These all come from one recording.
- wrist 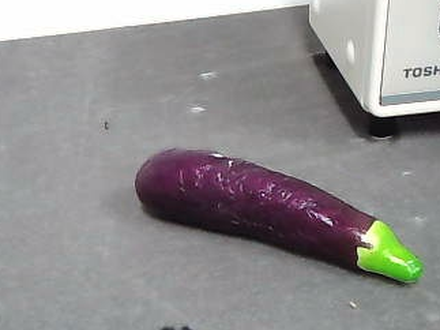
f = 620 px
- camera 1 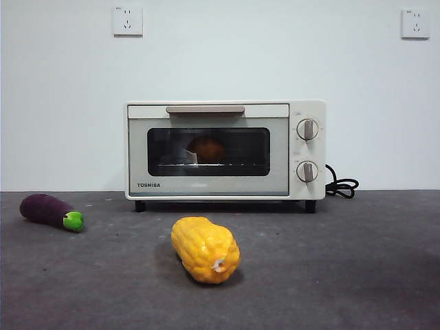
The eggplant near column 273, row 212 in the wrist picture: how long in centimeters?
15.7
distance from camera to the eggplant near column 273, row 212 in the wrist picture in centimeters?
33.1
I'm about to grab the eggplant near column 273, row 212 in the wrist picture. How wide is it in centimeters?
3.9
